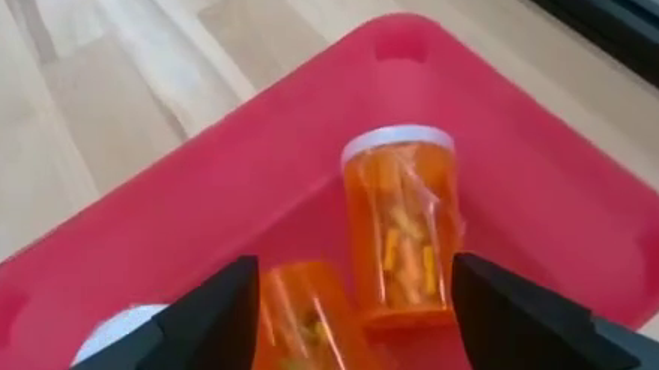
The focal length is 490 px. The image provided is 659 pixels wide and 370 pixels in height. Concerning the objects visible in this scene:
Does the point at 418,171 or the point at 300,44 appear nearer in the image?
the point at 418,171

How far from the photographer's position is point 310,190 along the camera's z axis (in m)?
0.22

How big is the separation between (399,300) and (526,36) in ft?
0.55

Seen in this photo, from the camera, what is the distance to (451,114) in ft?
0.64

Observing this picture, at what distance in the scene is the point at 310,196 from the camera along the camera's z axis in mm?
221

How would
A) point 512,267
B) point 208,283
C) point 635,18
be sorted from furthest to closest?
point 635,18 > point 512,267 > point 208,283

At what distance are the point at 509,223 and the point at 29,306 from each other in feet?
0.59

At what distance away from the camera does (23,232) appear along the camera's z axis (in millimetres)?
234

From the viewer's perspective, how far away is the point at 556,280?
0.617 ft

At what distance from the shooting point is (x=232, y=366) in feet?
0.27

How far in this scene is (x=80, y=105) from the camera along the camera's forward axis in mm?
270

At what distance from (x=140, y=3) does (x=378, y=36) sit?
0.621 ft

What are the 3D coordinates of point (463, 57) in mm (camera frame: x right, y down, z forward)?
(48, -46, 177)

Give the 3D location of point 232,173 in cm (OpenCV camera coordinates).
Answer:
(-3.7, -0.4, 18.4)

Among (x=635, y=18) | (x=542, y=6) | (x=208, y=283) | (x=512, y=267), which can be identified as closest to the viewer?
(x=208, y=283)

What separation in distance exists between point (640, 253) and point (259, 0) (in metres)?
0.24

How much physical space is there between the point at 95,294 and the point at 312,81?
0.372 feet

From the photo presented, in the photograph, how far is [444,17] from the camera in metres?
0.27

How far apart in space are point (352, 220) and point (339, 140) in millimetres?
45

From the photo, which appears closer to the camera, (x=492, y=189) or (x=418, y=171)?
(x=418, y=171)

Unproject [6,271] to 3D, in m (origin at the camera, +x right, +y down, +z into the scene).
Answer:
(-0.102, 0.027, 0.150)

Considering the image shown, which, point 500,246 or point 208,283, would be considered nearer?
point 208,283

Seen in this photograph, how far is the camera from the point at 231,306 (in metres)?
0.08
